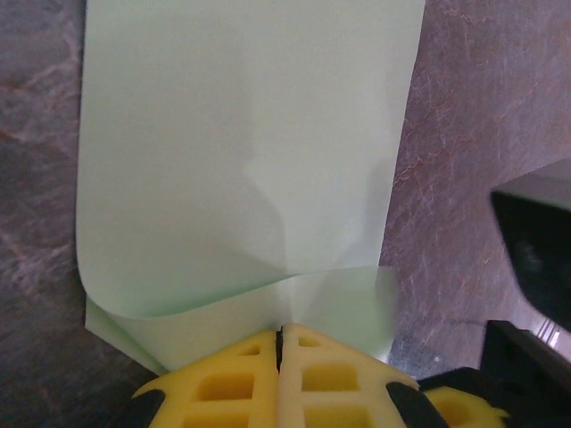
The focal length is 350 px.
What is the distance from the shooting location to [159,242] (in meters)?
0.069

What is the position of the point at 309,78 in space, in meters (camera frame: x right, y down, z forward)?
(0.007, -0.036, 0.092)

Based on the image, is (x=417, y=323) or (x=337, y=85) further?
(x=417, y=323)

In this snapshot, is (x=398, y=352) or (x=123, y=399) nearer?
(x=123, y=399)

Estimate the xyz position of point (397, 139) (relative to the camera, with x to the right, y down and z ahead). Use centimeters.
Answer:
(4.3, -2.8, 12.8)

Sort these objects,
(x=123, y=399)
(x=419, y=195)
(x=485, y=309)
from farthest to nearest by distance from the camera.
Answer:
(x=485, y=309)
(x=419, y=195)
(x=123, y=399)

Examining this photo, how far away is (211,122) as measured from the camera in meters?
0.073

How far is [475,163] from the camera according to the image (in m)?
0.192

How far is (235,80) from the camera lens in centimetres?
7.6

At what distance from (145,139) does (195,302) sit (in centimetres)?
3.6

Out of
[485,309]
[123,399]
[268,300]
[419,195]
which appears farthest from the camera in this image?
[485,309]

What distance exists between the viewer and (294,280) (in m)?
0.098

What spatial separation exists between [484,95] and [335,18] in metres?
0.134

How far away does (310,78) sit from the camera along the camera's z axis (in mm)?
93

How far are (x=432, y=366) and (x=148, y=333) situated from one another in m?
0.167

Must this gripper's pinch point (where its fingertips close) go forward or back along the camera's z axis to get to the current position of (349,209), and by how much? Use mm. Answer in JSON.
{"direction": "forward", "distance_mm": 19}

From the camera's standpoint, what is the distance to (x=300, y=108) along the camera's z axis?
0.091m

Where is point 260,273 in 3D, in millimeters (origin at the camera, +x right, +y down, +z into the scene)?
(-5, 15, 89)

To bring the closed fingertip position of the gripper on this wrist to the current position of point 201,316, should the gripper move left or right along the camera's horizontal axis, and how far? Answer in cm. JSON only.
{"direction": "left", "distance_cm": 1.9}

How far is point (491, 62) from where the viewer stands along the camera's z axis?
7.49 inches

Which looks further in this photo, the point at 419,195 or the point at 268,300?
the point at 419,195

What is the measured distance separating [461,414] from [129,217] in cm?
10.5

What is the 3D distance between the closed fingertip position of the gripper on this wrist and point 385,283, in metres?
0.059

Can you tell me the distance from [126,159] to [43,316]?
0.029 metres

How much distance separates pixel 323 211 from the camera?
0.104 m

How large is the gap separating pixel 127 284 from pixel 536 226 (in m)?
0.100

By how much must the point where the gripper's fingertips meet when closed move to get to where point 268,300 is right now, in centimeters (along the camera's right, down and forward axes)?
(-0.4, -1.3, -0.2)
